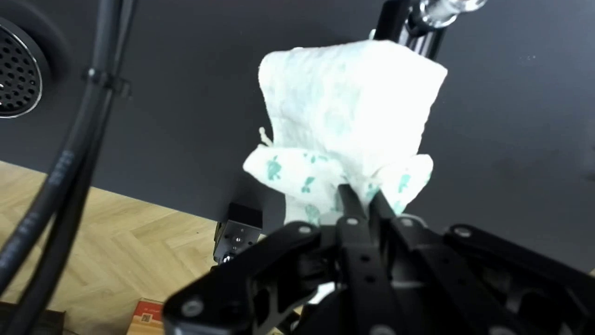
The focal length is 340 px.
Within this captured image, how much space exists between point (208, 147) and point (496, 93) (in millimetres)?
335

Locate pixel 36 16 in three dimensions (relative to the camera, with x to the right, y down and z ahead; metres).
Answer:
(-0.239, -0.139, 0.311)

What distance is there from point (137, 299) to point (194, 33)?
1.55m

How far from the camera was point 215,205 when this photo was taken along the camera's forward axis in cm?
43.9

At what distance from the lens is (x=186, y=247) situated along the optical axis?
1.40 m

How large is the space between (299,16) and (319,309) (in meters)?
0.30

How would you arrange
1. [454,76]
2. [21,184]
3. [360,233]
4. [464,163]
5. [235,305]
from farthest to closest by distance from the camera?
[21,184] > [464,163] > [454,76] > [360,233] > [235,305]

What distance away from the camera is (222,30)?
1.080 feet

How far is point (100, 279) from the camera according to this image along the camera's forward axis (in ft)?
4.77

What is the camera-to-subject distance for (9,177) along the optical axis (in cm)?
115.9

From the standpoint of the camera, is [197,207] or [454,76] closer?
[454,76]

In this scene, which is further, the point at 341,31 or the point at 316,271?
the point at 341,31

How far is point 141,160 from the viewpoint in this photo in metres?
0.40

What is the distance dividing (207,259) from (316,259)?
143.0 cm

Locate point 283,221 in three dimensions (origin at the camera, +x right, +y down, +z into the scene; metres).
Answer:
(-0.022, 0.070, 0.462)

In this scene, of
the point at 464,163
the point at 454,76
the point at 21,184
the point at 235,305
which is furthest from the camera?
the point at 21,184

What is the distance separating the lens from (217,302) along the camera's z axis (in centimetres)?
8.6

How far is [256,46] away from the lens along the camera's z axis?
0.34m

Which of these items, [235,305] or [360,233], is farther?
[360,233]

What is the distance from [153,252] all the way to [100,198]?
312 mm

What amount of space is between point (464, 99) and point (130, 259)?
1425 mm

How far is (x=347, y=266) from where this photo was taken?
94mm

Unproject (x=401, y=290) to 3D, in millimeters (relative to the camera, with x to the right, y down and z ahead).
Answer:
(28, 33, 95)
